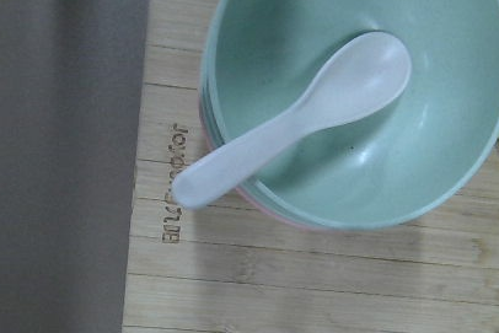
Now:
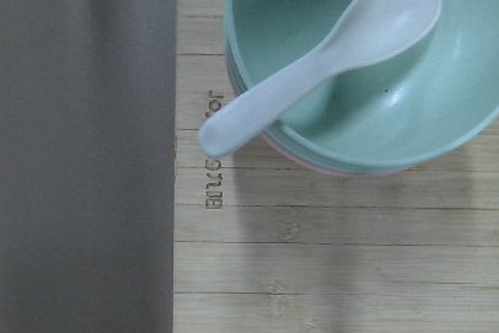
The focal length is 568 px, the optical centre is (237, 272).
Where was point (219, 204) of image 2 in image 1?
[176, 239]
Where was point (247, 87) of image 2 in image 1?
[224, 140]
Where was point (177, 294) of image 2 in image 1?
[127, 327]
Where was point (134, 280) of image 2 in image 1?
[81, 310]
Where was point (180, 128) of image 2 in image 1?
[141, 158]
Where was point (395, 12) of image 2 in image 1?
[367, 75]
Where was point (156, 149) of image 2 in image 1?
[114, 176]
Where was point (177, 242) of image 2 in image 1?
[130, 275]
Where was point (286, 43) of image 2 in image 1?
[260, 92]
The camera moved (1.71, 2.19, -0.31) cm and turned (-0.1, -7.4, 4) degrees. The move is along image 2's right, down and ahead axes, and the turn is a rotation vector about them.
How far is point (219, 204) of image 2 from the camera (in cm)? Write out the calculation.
In image 1: (176, 239)
Lens distortion: small
With the camera's turn undone = (176, 239) rotated by (0.1, 7.4, -4) degrees = (247, 240)
Shift in y = 240 - 204 = 36 px
Pixels from centre = 240 - 272 = -32 px
Depth = (focal length · move down - pixels from centre · move ahead) / shift = (568 · 2.19 - (-32) · (-0.31)) / 36 = (1243.92 - 9.92) / 36 = 1234 / 36 = 34.3 cm
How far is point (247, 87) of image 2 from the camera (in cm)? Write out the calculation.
In image 1: (224, 140)
Lens distortion: small
With the camera's turn undone = (224, 140) rotated by (0.1, 7.4, -4) degrees = (288, 137)
Shift in y = 137 - 87 = 50 px
Pixels from centre = 137 - 272 = -135 px
Depth = (focal length · move down - pixels from centre · move ahead) / shift = (568 · 2.19 - (-135) · (-0.31)) / 50 = (1243.92 - 41.85) / 50 = 1202.07 / 50 = 24.0 cm
